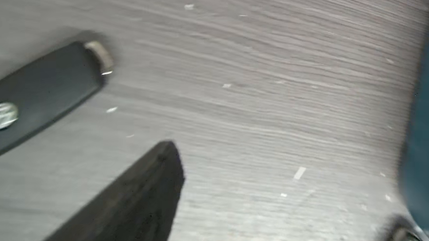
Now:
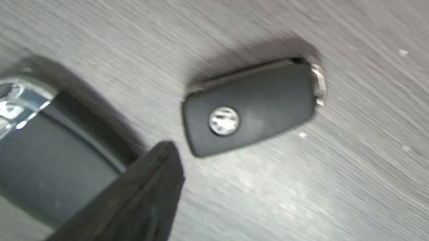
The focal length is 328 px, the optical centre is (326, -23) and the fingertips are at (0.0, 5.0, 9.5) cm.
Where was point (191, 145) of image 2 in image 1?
out of view
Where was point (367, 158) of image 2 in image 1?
[189, 107]
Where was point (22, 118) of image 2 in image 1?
out of view
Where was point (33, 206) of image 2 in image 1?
out of view
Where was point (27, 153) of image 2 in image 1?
out of view
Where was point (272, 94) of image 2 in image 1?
[50, 81]
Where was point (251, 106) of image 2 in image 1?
[28, 97]
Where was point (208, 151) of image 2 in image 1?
out of view
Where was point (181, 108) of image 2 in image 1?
out of view
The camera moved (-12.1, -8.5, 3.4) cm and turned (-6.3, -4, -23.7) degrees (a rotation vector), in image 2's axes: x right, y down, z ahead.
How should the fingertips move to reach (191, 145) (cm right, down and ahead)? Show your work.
Match in image 1: out of view, so can't triangulate
Depth ≈ 14.8 cm
Right of the camera ≈ -6.1 cm
Down from the camera ≈ 7.2 cm
From the fingertips = (right, down, depth) - fingertips = (-6.1, 7.2, 14.8) - (0.0, 5.0, 9.5) = (-6.1, 2.2, 5.3) cm
Between the fingers? no
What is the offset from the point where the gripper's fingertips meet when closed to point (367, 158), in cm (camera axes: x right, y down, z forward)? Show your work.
Match in image 1: (189, 107)
Lens distortion: small
Without the rotation = (189, 107) rotated by (6.3, 4, 23.7) degrees = (187, 8)
Disparity in x = 187 - 367 = -180 px
Pixels from centre = 187 - 326 = -139 px
Depth = (focal length · move right - pixels from centre · move ahead) / disparity = (328 · (-12.1) - (-139) · 3.4) / (-180) = (-3968.8 - (-472.6)) / (-180) = -3496.2 / (-180) = 19.4 cm
Right of the camera ≈ 2.4 cm
Down from the camera ≈ 10.1 cm
From the fingertips = (right, down, depth) - fingertips = (2.4, 10.1, 19.4) - (0.0, 5.0, 9.5) = (2.4, 5.1, 9.9) cm
Between the fingers? no
